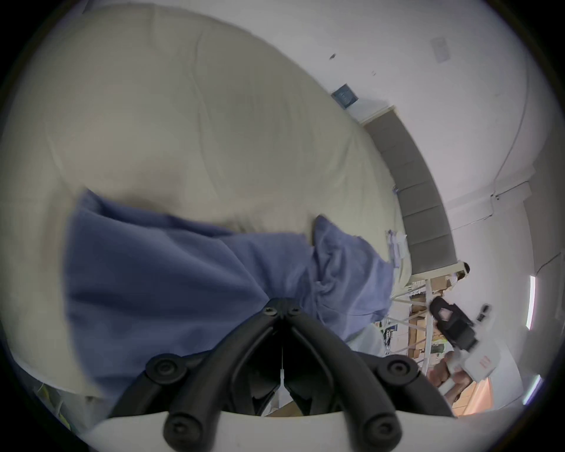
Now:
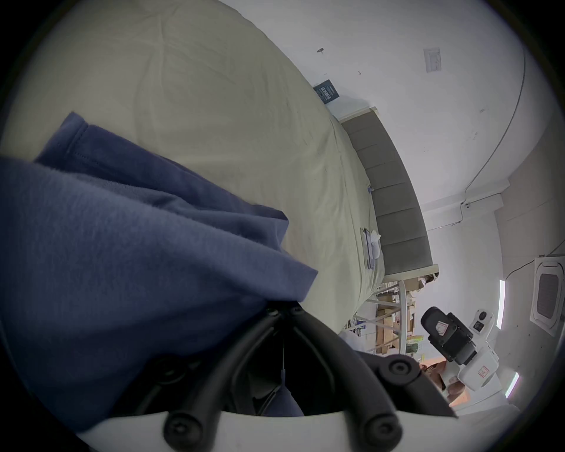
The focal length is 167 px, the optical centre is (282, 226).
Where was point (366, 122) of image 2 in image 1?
[387, 122]
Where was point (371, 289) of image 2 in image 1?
[397, 288]
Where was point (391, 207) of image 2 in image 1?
[416, 206]
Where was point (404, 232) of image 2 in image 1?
[429, 231]
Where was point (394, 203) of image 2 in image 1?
[419, 202]
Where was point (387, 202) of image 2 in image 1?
[412, 201]
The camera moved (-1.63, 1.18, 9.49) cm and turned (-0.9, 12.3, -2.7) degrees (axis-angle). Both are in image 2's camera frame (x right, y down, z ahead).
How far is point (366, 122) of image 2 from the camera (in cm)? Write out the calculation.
Match in image 1: (387, 122)
Lens distortion: too large to triangulate
Estimated depth: about 96.3 cm
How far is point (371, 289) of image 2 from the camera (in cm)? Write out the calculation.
Match in image 1: (397, 288)
Lens distortion: too large to triangulate
Estimated depth: about 53.7 cm
